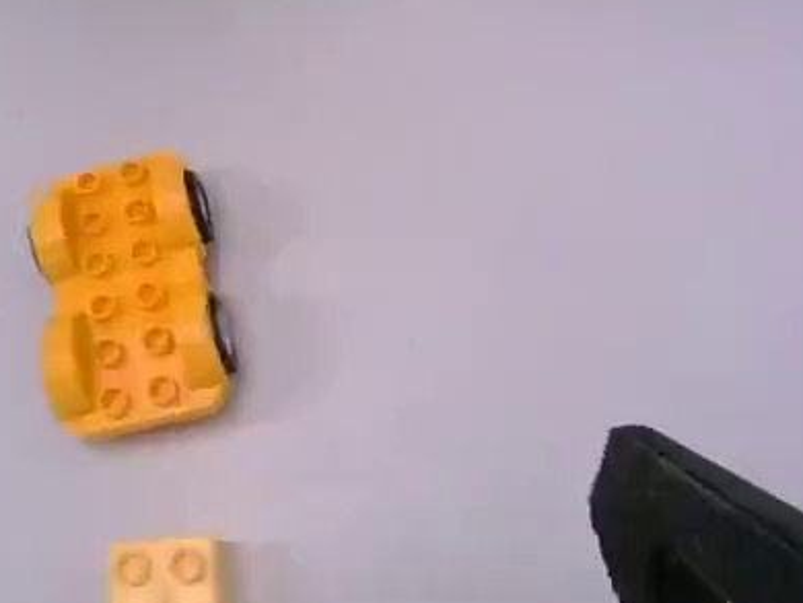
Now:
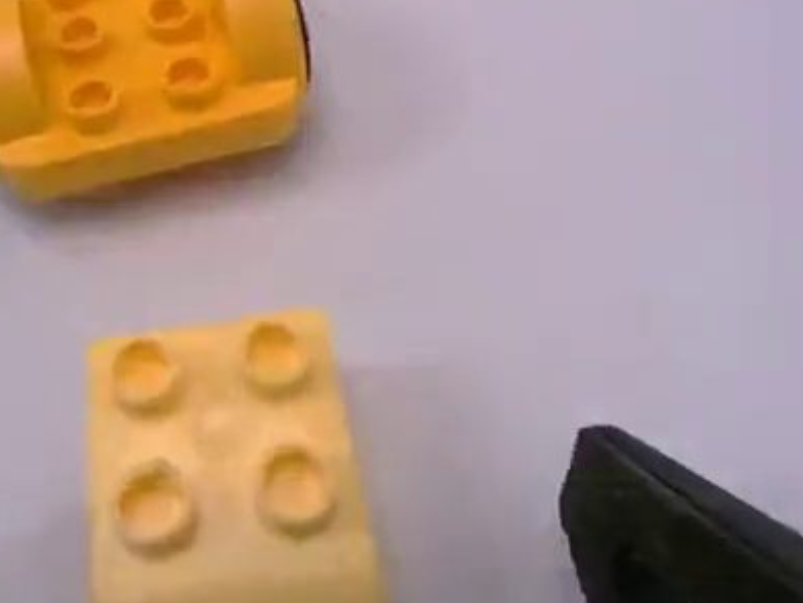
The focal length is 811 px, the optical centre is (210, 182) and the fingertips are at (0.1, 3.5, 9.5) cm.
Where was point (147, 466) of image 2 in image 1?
out of view
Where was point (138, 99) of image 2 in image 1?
[137, 400]
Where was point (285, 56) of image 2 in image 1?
[214, 377]
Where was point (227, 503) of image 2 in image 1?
out of view
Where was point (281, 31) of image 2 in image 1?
[211, 365]
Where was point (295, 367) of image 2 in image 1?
[195, 569]
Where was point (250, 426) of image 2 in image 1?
[176, 596]
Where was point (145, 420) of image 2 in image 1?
[133, 587]
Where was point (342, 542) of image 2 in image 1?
out of view
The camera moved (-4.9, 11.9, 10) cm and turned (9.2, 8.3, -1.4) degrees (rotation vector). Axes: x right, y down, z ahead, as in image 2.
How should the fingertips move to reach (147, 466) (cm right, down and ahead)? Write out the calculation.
Same point in image 1: out of view, so can't triangulate
Depth by eye ~ 9.7 cm
Right of the camera = (x - centre x) * depth / focal length = (147 - 210) * 9.7 / 811 = -0.8 cm
Down from the camera = (y - centre y) * depth / focal length = (466 - 182) * 9.7 / 811 = 3.4 cm
Offset = (right, down, depth) - fingertips = (-0.8, 3.4, 9.7) - (0.1, 3.5, 9.5) = (-0.9, -0.1, 0.2) cm
If I closed now, would that point be between the fingertips? yes
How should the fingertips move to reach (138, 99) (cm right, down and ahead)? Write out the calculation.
Same point in image 1: (137, 400)
Lens distortion: small
Without the rotation = (137, 400) rotated by (-9.2, -8.3, 1.4) degrees = (0, 552)
Shift in y = 552 - 99 = 453 px
Pixels from centre = 552 - 182 = 370 px
Depth = (focal length * move down - pixels from centre * move ahead) / shift = (811 * 11.9 - 370 * 10) / 453 = (9650.9 - 3700) / 453 = 5950.9 / 453 = 13.1 cm
Right of the camera = (x - centre x) * depth / focal length = (138 - 210) * 13.1 / 811 = -1.2 cm
Down from the camera = (y - centre y) * depth / focal length = (99 - 182) * 13.1 / 811 = -1.3 cm
Offset = (right, down, depth) - fingertips = (-1.2, -1.3, 13.1) - (0.1, 3.5, 9.5) = (-1.3, -4.8, 3.6) cm
If I closed now, would that point be between the fingertips? no
